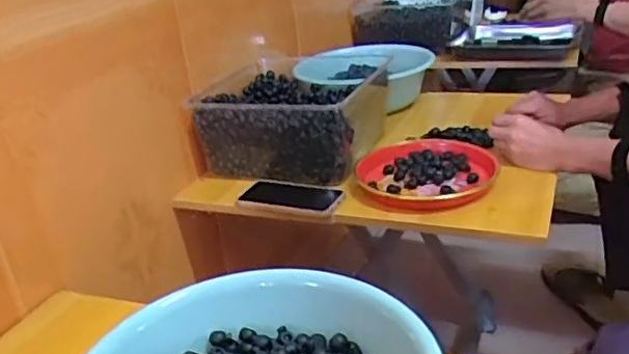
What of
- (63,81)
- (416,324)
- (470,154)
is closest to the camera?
(416,324)

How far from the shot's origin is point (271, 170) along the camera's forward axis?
39.48 inches

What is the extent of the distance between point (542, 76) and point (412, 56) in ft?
1.74

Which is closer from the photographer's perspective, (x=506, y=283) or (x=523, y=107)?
(x=523, y=107)

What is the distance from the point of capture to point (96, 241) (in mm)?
862

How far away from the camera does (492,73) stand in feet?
5.08

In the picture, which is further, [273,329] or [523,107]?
[523,107]

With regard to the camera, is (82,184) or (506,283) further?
(506,283)

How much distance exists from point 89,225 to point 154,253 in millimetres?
141

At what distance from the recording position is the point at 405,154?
1010 mm

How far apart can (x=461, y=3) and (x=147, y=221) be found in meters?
1.03

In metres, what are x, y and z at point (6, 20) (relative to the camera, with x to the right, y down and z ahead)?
(-0.350, -0.178, 0.684)

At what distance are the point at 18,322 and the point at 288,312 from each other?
0.35 metres

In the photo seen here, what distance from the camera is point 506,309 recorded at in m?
1.61

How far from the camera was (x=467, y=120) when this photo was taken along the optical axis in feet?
4.26

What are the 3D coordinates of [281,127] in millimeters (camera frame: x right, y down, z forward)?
(-51, -77, 947)

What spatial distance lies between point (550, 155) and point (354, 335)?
0.50m

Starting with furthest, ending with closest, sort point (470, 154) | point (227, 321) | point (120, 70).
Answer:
point (470, 154), point (120, 70), point (227, 321)

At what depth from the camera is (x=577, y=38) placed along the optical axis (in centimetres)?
146.7

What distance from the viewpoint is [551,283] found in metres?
1.38

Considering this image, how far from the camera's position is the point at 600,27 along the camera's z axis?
1410 millimetres

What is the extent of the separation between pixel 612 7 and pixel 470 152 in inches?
25.30

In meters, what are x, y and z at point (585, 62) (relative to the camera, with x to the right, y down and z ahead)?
(0.675, -0.284, 1.548)
